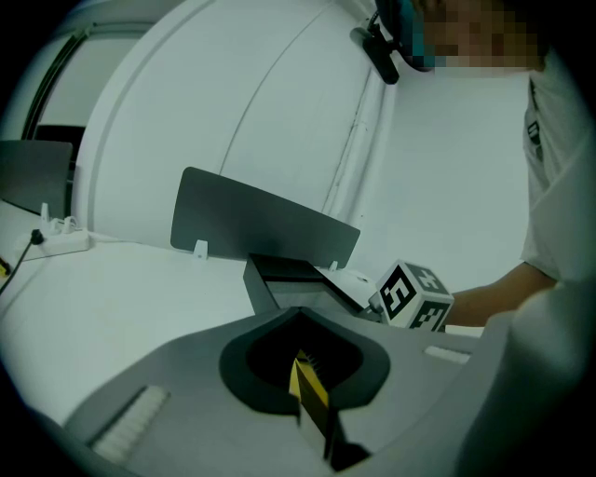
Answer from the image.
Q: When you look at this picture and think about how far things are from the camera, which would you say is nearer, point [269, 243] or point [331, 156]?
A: Point [269, 243].
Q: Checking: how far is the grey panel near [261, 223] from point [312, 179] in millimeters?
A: 350 mm.
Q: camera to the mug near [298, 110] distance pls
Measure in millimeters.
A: The camera can't see the mug from here.
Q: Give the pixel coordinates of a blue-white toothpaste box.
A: I can't spot any blue-white toothpaste box.
